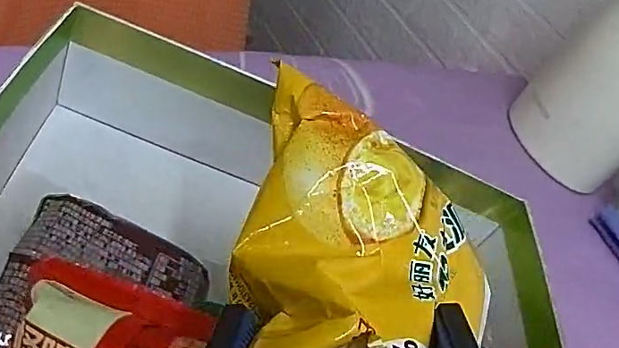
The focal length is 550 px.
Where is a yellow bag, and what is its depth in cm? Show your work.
Pixel: (347, 253)
Edge pixels: (239, 239), (486, 302)
Apparent span = √((486 - 239)² + (302 - 239)²) = 255 px
Actual span ≈ 6.3 cm
Depth = focal length × actual span / apparent span = 550 × 6.3 / 255 = 13.6 cm
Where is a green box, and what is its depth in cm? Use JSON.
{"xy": [108, 112], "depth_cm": 27.8}
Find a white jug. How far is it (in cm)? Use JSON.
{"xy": [606, 100], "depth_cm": 46.1}
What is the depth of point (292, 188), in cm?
13.2
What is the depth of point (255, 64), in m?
0.388
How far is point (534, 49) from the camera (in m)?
0.631
